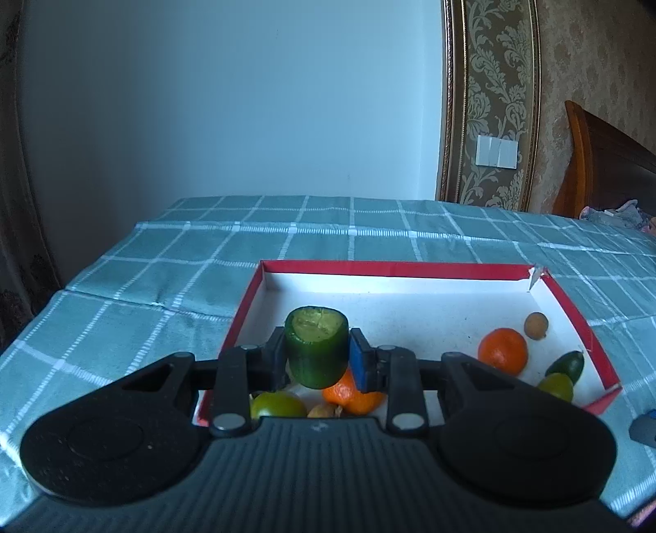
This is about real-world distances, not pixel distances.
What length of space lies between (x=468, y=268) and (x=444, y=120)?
0.568m

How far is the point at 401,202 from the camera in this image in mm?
580

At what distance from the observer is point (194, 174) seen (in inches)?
29.13

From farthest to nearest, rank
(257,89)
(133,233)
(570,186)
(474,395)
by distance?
1. (570,186)
2. (257,89)
3. (133,233)
4. (474,395)

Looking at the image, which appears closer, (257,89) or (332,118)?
(257,89)

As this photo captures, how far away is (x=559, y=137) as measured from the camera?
832 mm

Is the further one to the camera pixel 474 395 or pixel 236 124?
pixel 236 124

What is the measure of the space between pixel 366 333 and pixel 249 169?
0.627 meters

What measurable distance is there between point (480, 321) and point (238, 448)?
280mm

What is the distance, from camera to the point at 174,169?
72.3 cm

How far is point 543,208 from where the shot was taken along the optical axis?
3.146ft

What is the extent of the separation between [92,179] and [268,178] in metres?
0.522

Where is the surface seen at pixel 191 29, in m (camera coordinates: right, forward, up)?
(-0.324, 0.561, 0.587)

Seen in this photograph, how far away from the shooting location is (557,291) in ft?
0.841

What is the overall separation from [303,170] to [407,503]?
0.803 metres

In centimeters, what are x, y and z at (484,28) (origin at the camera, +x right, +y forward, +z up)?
(46.9, 58.0, 65.6)

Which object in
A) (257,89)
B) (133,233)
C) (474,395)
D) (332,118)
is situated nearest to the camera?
(474,395)

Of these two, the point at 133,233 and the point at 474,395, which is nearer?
the point at 474,395

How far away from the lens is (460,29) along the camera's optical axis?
0.572 meters

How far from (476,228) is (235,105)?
62.0 cm

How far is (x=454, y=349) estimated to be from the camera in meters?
0.238

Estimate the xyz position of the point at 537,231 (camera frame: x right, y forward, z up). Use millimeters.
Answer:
(421, 479, 56)

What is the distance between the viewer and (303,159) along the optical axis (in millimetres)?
776
